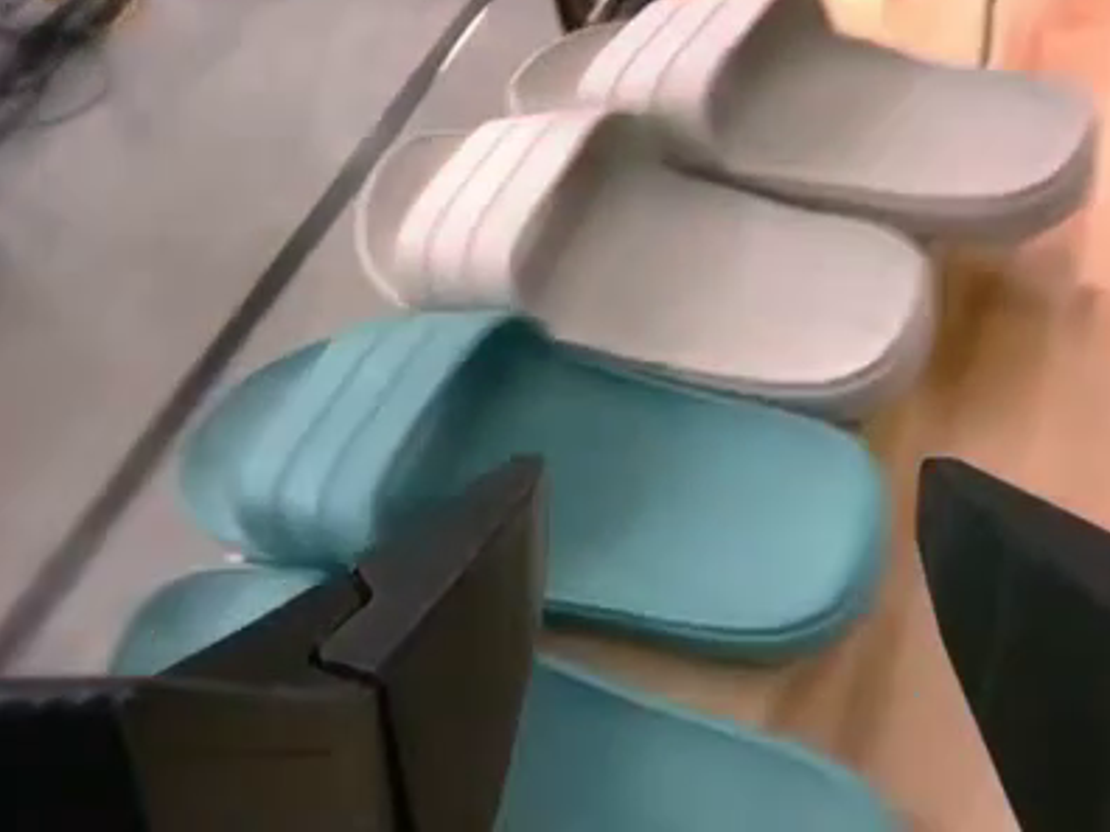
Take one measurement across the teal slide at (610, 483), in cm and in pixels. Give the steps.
Real span ≈ 23.0 cm
Opposite edges: (218, 403), (883, 540)
Span in pixels = sqrt((883 - 218)^2 + (540 - 403)^2) = 679 px
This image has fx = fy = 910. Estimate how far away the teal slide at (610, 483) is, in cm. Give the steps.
Distance from the camera = focal length * real span / span in pixels = 910 * 23.0 / 679 = 30.8 cm
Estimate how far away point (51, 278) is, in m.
2.027
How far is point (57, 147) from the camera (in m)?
2.333
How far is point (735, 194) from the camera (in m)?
0.359
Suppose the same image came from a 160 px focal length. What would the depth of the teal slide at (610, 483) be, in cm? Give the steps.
Distance from the camera = focal length * real span / span in pixels = 160 * 23.0 / 679 = 5.4 cm
